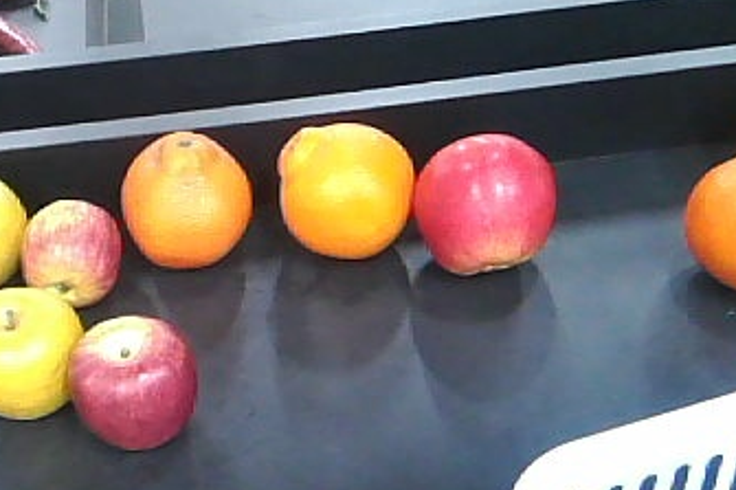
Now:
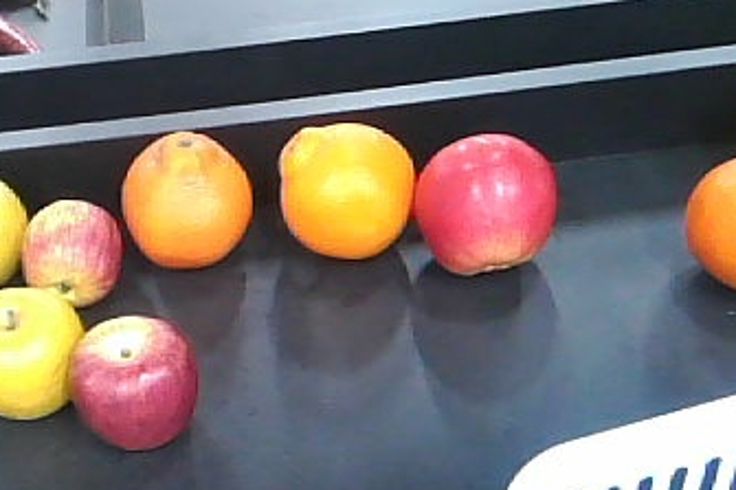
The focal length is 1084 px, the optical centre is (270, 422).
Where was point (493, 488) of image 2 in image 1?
[494, 488]
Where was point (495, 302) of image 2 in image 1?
[494, 301]
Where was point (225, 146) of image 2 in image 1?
[224, 146]
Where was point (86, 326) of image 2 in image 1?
[86, 326]
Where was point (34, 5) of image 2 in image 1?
[33, 5]
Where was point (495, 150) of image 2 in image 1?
[494, 150]
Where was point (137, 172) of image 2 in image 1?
[136, 172]
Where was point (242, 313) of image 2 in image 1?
[242, 312]
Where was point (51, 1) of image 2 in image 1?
[50, 1]
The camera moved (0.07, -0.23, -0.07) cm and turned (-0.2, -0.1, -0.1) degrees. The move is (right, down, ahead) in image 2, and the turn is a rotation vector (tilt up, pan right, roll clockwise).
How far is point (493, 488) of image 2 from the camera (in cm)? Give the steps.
Same point in image 1: (494, 488)
Lens distortion: small
Corrected for the turn = (494, 488) rotated by (0.2, 0.1, 0.1) degrees = (496, 485)
Disparity in x = 496 - 493 = 3 px, too small to triangulate
Depth by eye ≈ 63.0 cm
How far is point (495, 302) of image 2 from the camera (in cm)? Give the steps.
Same point in image 1: (494, 301)
Lens distortion: small
Corrected for the turn = (494, 301) rotated by (0.2, 0.1, 0.1) degrees = (496, 298)
Disparity in y = 298 - 302 = -4 px, too small to triangulate
Depth by eye ≈ 73.7 cm
